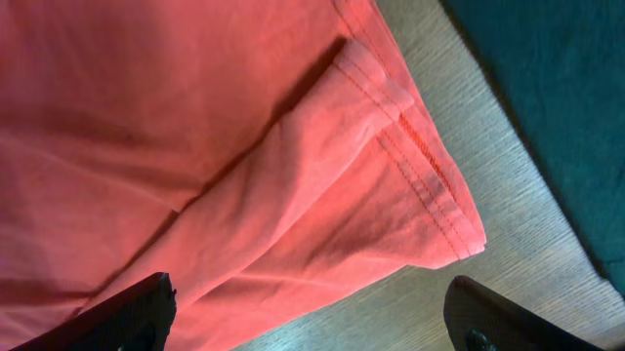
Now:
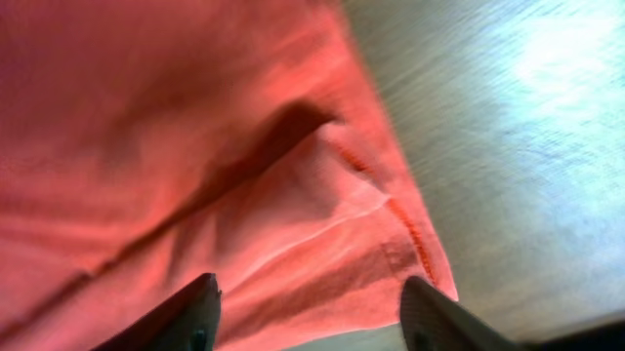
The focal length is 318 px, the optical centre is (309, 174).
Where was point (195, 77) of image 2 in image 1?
[223, 125]
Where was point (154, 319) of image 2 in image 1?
on the gripper
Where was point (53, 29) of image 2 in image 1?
[156, 106]
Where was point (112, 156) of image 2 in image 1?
[177, 178]
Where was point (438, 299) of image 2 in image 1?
on the gripper
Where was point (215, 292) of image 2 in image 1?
on the gripper
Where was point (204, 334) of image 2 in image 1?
on the gripper
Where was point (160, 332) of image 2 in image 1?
on the gripper
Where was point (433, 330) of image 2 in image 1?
on the gripper
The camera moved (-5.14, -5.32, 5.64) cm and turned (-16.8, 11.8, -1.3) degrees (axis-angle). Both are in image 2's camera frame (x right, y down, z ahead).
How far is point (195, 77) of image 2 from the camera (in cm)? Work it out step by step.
Same point in image 1: (223, 125)
Lens distortion: small
Corrected for the turn = (223, 125) rotated by (16.8, -11.8, 1.3) degrees = (136, 9)
Disparity in y = 9 - 77 = -68 px
Pixels from centre = 9 - 174 = -165 px
Depth = (focal length * move down - pixels from centre * move ahead) / disparity = (318 * (-5.32) - (-165) * 5.64) / (-68) = (-1691.76 - (-930.6)) / (-68) = -761.16 / (-68) = 11.2 cm
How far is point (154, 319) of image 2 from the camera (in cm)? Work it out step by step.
Same point in image 1: it moves with the camera, so can't triangulate
Depth ≈ 6.5 cm
